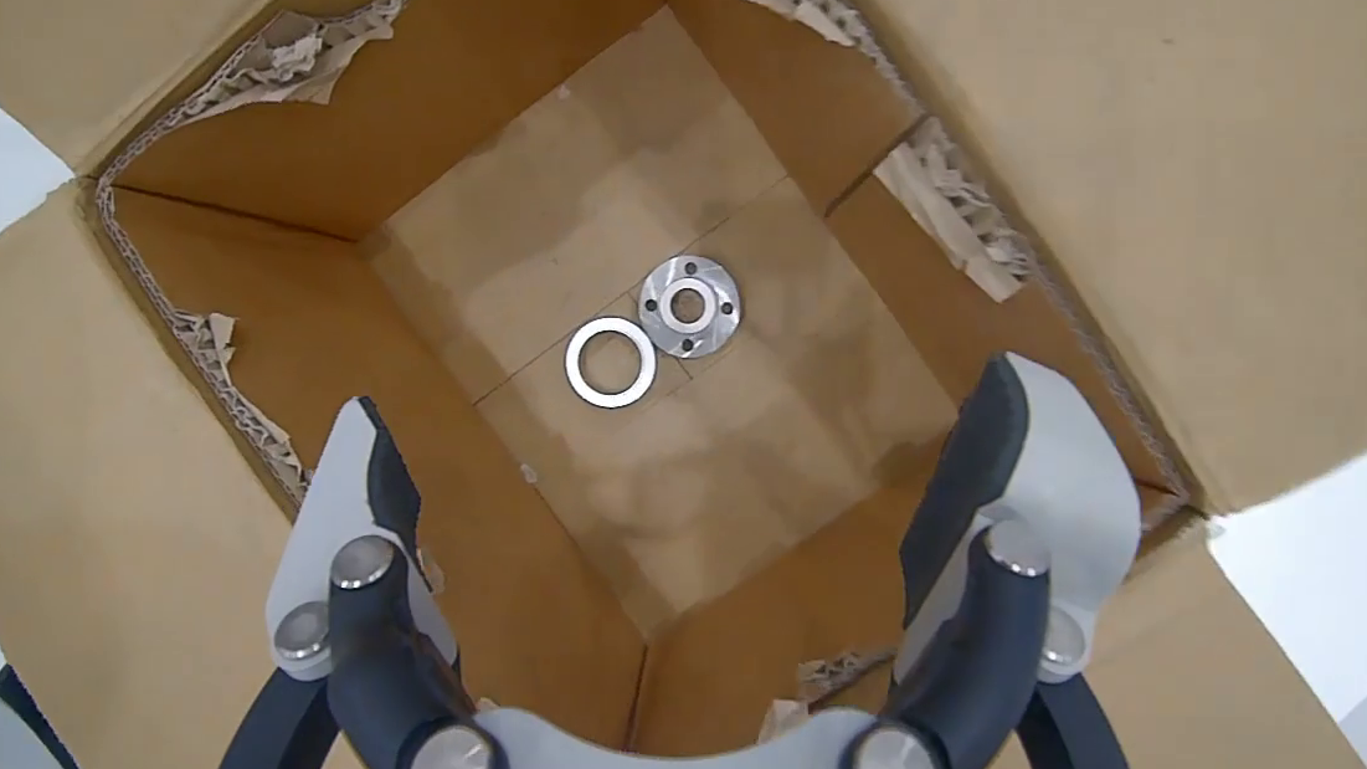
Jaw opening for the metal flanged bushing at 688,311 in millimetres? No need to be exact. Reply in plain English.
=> Looks like 56 millimetres.
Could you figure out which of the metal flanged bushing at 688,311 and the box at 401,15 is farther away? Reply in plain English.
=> Farther: the metal flanged bushing
